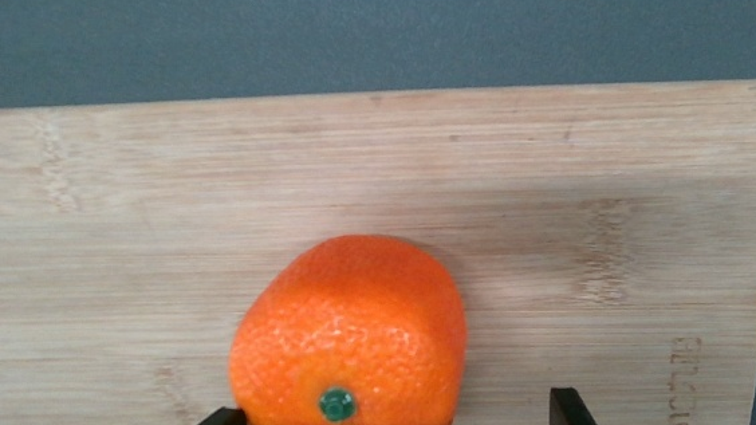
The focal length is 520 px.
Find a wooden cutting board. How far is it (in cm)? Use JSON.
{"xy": [599, 220], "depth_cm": 16.8}
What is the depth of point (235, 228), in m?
0.176
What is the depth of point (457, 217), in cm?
17.0
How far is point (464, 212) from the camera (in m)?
0.170
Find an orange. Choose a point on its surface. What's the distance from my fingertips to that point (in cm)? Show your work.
Where the fingertips would meet: at (400, 423), depth: about 16.4 cm
Orange: at (346, 355), depth: about 12.8 cm
Ahead = object depth - fingertip depth = 12.8 - 16.4 = -3.6 cm
Right of the fingertips: about -1.1 cm
Down from the fingertips: about -3.0 cm
Distance = sqrt(ahead^2 + right^2 + down^2) = sqrt((-3.6)^2 + (-1.1)^2 + (-3.0)^2) = 4.8 cm
